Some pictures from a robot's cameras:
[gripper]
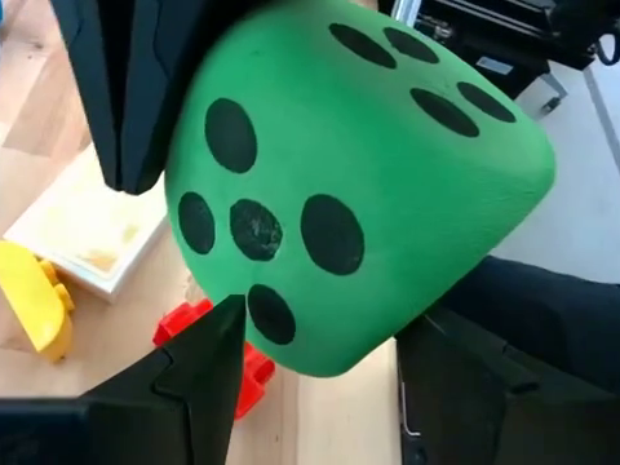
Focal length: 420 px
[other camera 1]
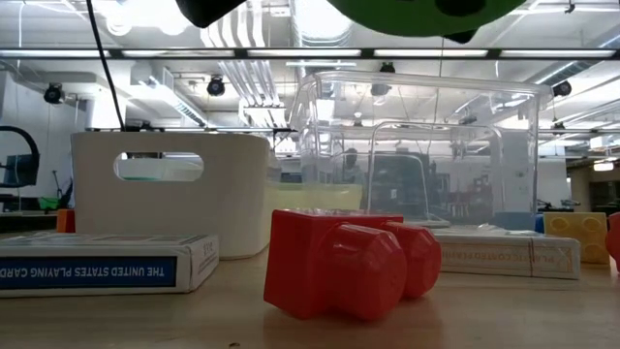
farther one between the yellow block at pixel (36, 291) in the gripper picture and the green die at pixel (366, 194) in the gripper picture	the yellow block
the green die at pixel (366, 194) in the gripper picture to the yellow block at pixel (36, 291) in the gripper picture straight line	193 mm
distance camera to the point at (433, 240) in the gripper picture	71 mm
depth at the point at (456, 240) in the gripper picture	71 mm
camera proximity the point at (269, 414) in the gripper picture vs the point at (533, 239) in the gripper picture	the point at (269, 414) in the gripper picture
